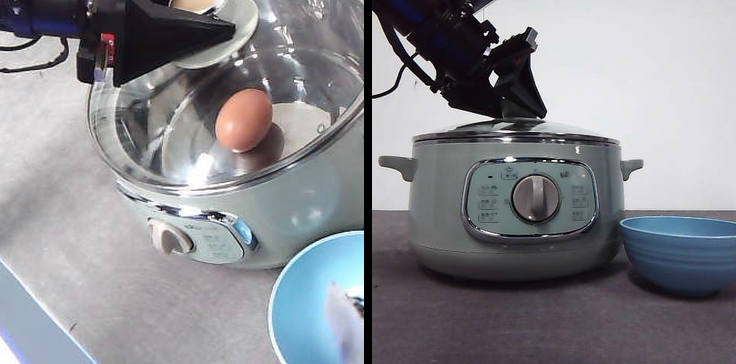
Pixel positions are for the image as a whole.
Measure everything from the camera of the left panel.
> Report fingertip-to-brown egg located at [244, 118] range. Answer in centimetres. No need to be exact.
around 29 centimeters
